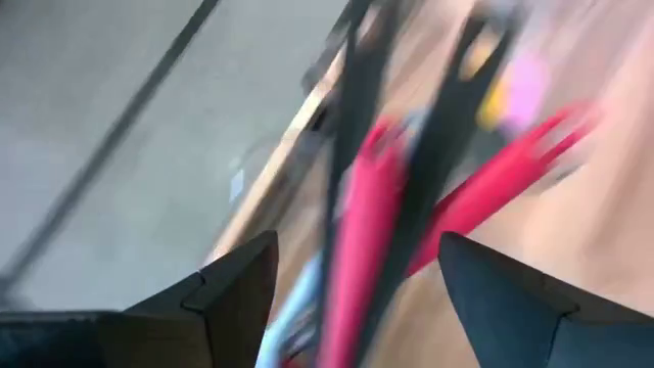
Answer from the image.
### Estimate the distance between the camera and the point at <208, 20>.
Around 1.50m

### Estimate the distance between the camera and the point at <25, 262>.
Around 1.41m

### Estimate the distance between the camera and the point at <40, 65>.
Around 1.64m

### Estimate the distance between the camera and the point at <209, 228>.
Around 1.27m

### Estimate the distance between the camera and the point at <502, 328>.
Around 0.07m

